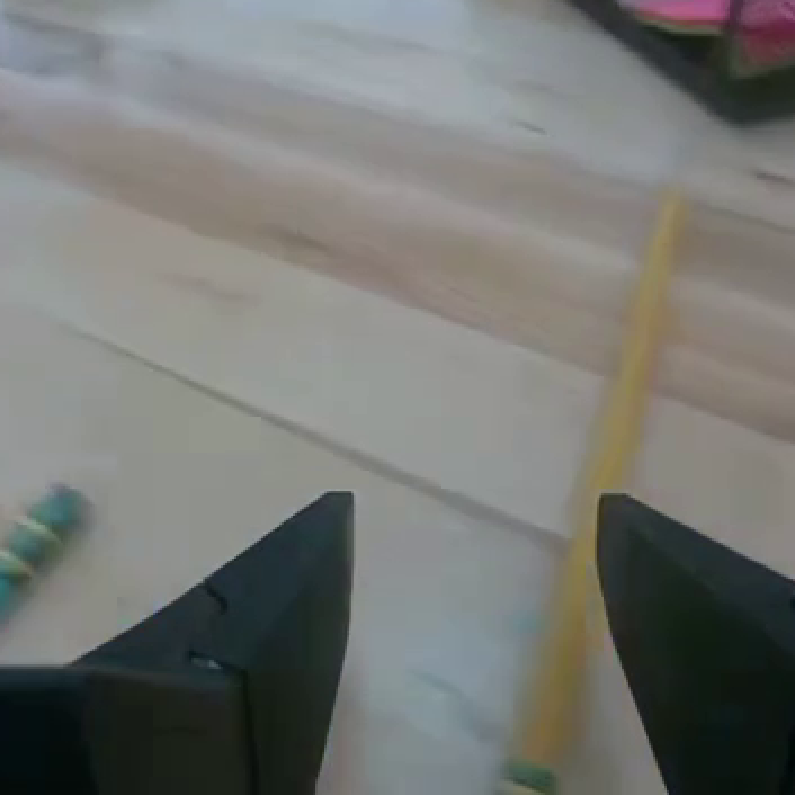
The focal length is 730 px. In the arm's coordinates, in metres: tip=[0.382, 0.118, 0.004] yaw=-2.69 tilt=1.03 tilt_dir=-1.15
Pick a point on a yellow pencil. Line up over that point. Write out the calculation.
Yellow pencil: at (548, 706)
Going straight down, the gripper lands at: (459, 594)
Error right in the picture ≈ 0.013 m
Error up in the picture ≈ -0.020 m
Picture right, in the arm's axes = (cos(yaw), sin(yaw)) = (cos(-2.69), sin(-2.69)) = (-0.900, -0.436)
Picture up, in the arm's axes = (-sin(yaw), cos(yaw)) = (0.436, -0.900)
Move = error right × picture right + error up × picture up = 0.013 × (-0.900, -0.436) + (-0.020) × (0.436, -0.900) = (-0.020, 0.012) m
Goal = tip + move = (0.382, 0.118) + (-0.020, 0.012) = (0.362, 0.130) m
Distance to move = √((-0.020)² + 0.012²) = 0.023 m
Lined up to begin with (within 0.02 m)? 0.023 ≥ 0.02, so no
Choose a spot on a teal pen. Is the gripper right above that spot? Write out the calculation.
Teal pen: at (7, 566)
Going straight down, the gripper lands at: (459, 594)
Error right in the picture ≈ -0.081 m
Error up in the picture ≈ 0.003 m
Picture right, in the arm's axes = (cos(yaw), sin(yaw)) = (cos(-2.69), sin(-2.69)) = (-0.900, -0.436)
Picture up, in the arm's axes = (-sin(yaw), cos(yaw)) = (0.436, -0.900)
Move = error right × picture right + error up × picture up = -0.081 × (-0.900, -0.436) + 0.003 × (0.436, -0.900) = (0.074, 0.033) m
Goal = tip + move = (0.382, 0.118) + (0.074, 0.033) = (0.456, 0.151) m
Distance to move = √(0.074² + 0.033²) = 0.081 m
Lined up (within 0.02 m)? 0.081 ≥ 0.02, so no
